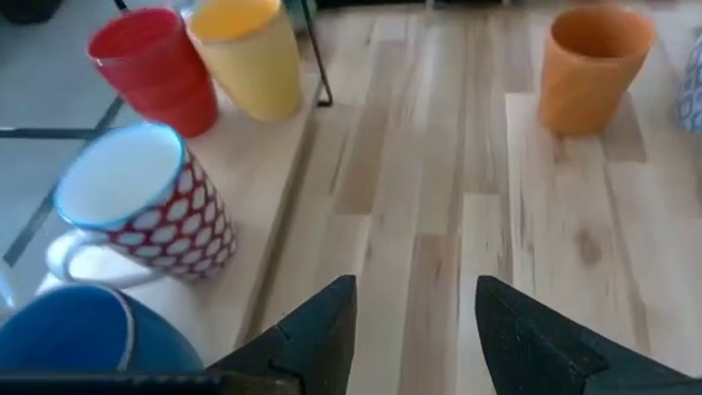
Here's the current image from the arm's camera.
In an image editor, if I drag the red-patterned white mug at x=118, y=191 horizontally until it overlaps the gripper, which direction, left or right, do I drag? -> right
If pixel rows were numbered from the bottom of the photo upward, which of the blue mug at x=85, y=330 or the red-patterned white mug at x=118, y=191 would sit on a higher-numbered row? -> the red-patterned white mug
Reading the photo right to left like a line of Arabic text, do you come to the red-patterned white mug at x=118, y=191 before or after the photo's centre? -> after
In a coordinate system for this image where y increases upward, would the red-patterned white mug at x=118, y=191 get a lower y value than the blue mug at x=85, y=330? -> no
